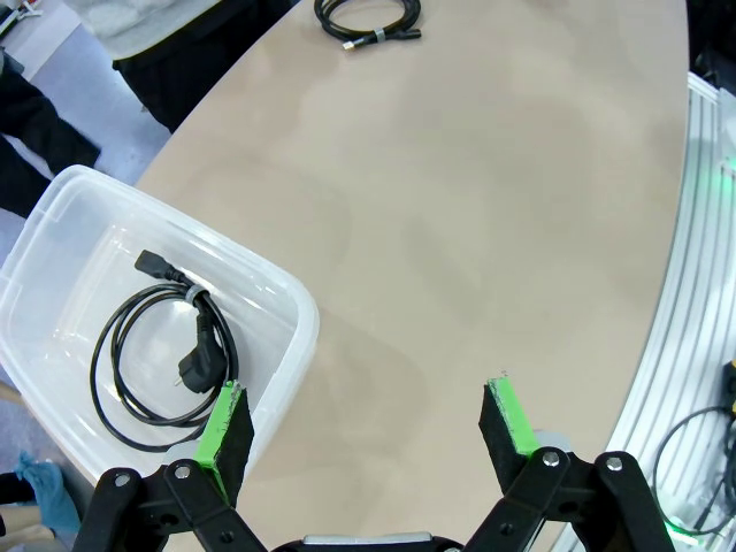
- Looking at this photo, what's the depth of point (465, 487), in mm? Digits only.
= 329
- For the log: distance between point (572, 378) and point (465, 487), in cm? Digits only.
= 13.9
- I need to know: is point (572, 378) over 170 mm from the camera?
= Yes
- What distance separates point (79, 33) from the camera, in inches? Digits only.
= 82.5
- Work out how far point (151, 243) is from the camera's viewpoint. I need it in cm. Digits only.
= 41.5
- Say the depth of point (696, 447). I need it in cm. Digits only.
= 42.9
